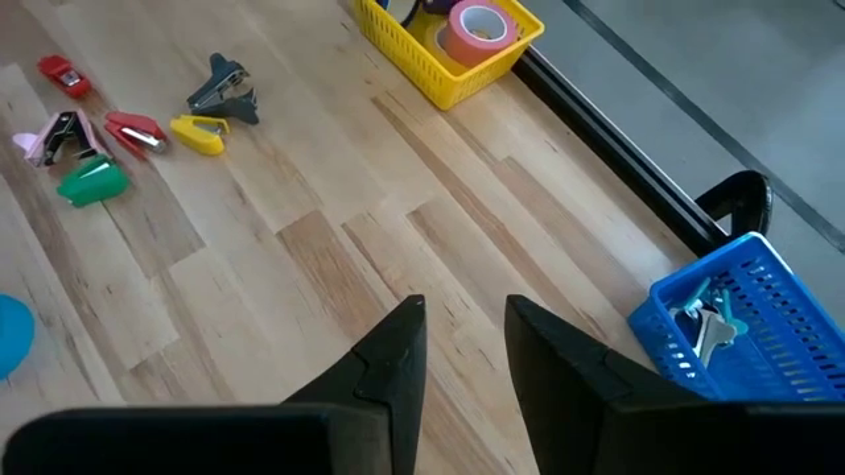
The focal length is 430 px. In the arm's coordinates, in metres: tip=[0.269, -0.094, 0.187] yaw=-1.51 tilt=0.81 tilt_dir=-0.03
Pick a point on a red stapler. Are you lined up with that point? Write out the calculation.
Red stapler: at (64, 75)
Where the gripper would land, going straight down: (419, 391)
Error right in the image ≈ -0.285 m
Error up in the image ≈ 0.226 m
Image right, in the arm's axes = (cos(yaw), sin(yaw)) = (cos(-1.51), sin(-1.51)) = (0.061, -0.998)
Image up, in the arm's axes = (-sin(yaw), cos(yaw)) = (0.998, 0.061)
Move = error right × image right + error up × image up = -0.285 × (0.061, -0.998) + 0.226 × (0.998, 0.061) = (0.208, 0.298) m
Goal = tip + move = (0.269, -0.094) + (0.208, 0.298) = (0.477, 0.204) m
Length of the move = √(0.208² + 0.298²) = 0.363 m
Lined up (within 0.02 m)? 0.363 ≥ 0.02, so no
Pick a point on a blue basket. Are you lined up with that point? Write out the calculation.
Blue basket: at (740, 330)
Where the gripper would land, going straight down: (419, 391)
Error right in the image ≈ 0.236 m
Error up in the image ≈ 0.043 m
Image right, in the arm's axes = (cos(yaw), sin(yaw)) = (cos(-1.51), sin(-1.51)) = (0.061, -0.998)
Image up, in the arm's axes = (-sin(yaw), cos(yaw)) = (0.998, 0.061)
Move = error right × image right + error up × image up = 0.236 × (0.061, -0.998) + 0.043 × (0.998, 0.061) = (0.057, -0.233) m
Goal = tip + move = (0.269, -0.094) + (0.057, -0.233) = (0.326, -0.327) m
Length of the move = √(0.057² + (-0.233)²) = 0.240 m
Lined up (within 0.02 m)? 0.240 ≥ 0.02, so no
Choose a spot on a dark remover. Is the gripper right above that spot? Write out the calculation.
Dark remover: at (221, 86)
Where the gripper would land, going straight down: (419, 391)
Error right in the image ≈ -0.168 m
Error up in the image ≈ 0.230 m
Image right, in the arm's axes = (cos(yaw), sin(yaw)) = (cos(-1.51), sin(-1.51)) = (0.061, -0.998)
Image up, in the arm's axes = (-sin(yaw), cos(yaw)) = (0.998, 0.061)
Move = error right × image right + error up × image up = -0.168 × (0.061, -0.998) + 0.230 × (0.998, 0.061) = (0.219, 0.182) m
Goal = tip + move = (0.269, -0.094) + (0.219, 0.182) = (0.488, 0.088) m
Length of the move = √(0.219² + 0.182²) = 0.285 m
Lined up (within 0.02 m)? 0.285 ≥ 0.02, so no
